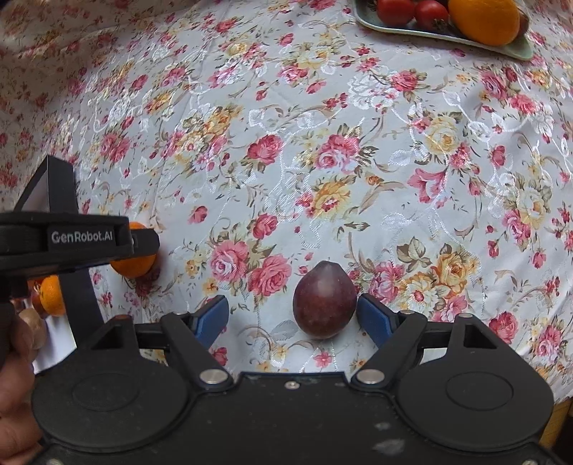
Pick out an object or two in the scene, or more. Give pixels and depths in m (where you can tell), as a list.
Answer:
- dark purple plum (324, 299): 0.129 m
- held tangerine (137, 263)

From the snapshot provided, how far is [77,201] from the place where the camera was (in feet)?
0.71

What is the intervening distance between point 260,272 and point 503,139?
0.19 m

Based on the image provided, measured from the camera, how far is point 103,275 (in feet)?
0.64

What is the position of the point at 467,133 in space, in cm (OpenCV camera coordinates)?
(11.9, -7.0, 14.6)

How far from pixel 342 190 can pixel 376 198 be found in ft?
0.07

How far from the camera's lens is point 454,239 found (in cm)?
14.1

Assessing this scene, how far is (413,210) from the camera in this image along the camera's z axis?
0.487ft

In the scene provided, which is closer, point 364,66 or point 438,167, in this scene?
point 438,167

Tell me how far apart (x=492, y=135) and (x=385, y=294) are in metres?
0.14

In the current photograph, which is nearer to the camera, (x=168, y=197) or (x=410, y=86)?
(x=410, y=86)

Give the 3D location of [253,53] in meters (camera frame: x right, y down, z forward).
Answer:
(-0.035, -0.156, 0.191)

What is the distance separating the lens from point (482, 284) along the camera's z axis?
0.437ft

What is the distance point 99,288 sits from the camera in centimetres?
19.3

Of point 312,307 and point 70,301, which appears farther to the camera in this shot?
point 70,301

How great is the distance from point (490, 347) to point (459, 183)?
0.377ft

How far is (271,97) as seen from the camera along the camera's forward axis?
179 millimetres

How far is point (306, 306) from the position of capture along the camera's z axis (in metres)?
0.13
